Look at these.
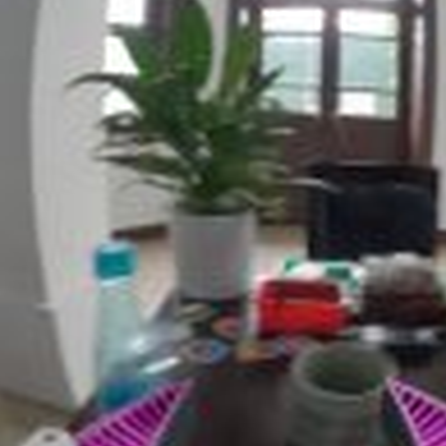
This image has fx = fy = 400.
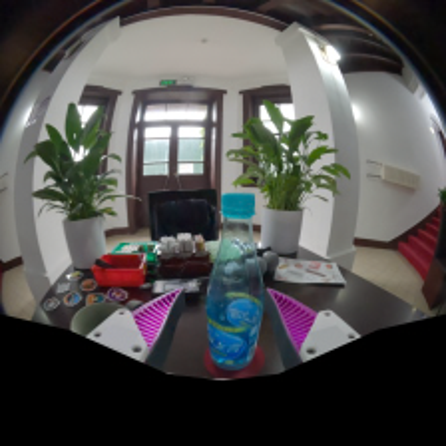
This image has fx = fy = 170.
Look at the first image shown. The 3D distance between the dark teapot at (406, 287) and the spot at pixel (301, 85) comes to 332 centimetres.
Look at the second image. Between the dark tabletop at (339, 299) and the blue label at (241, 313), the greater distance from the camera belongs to the dark tabletop.
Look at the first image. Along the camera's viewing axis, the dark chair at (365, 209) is 119 centimetres out.
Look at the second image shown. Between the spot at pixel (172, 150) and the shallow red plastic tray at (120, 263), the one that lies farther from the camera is the spot at pixel (172, 150).
